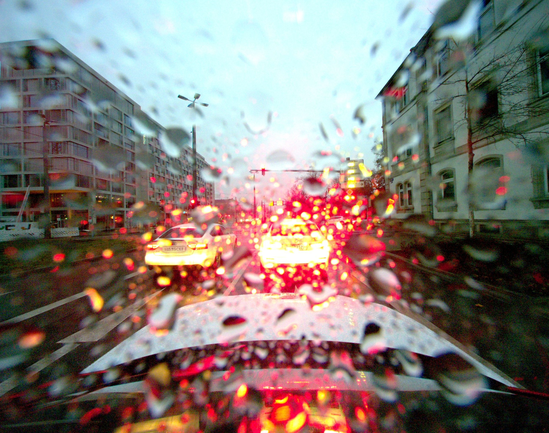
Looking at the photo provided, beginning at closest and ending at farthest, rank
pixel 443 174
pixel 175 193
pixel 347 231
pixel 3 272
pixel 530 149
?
1. pixel 347 231
2. pixel 3 272
3. pixel 530 149
4. pixel 443 174
5. pixel 175 193

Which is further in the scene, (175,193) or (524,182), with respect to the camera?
(175,193)

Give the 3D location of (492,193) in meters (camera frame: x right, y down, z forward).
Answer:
(10.16, -1.01, 9.76)

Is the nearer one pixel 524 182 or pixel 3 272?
pixel 3 272

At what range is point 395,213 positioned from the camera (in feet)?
56.5

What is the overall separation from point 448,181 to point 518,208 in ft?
13.5

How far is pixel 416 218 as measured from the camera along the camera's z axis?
47.4 ft

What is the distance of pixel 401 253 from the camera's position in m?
7.68

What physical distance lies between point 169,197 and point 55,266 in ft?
236

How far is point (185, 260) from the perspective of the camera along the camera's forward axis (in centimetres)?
513

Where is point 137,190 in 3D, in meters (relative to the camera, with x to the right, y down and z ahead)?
(-39.80, -6.97, 58.12)

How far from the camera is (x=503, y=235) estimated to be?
892 cm

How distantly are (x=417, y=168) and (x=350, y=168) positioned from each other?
441cm

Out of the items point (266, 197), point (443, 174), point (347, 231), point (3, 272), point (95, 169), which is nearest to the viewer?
point (347, 231)

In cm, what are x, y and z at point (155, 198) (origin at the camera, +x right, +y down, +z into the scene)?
(-3773, -524, 6300)

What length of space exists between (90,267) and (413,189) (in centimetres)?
1802

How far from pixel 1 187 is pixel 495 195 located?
7850 centimetres

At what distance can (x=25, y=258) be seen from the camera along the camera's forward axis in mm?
8424

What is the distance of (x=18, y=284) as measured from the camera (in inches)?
210

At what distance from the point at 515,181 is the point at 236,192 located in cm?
4472

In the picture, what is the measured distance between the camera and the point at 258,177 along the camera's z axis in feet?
224

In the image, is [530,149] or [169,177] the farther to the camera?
[169,177]

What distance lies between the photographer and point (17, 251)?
38.9ft
